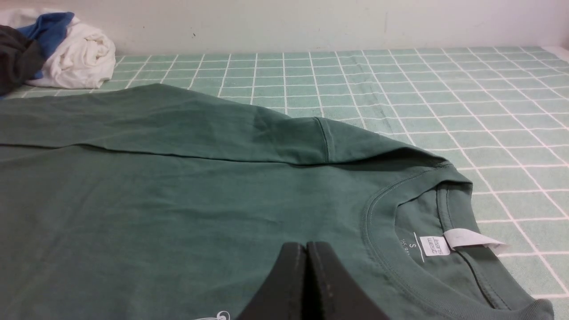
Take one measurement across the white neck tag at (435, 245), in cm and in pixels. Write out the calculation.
True size ≈ 2.0 cm
Opposite edges: (422, 246), (447, 245)
Apparent size = √((447 - 422)² + (246 - 245)²) = 25 px
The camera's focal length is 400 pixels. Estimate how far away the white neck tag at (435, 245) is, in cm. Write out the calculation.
Distance = focal length · true size / apparent size = 400 · 2.0 / 25 = 32.0 cm
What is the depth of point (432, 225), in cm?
34.3
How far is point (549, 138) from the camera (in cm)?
45.7
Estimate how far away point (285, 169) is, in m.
0.417
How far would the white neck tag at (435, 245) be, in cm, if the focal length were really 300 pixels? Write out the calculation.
Distance = focal length · true size / apparent size = 300 · 2.0 / 25 = 24.0 cm
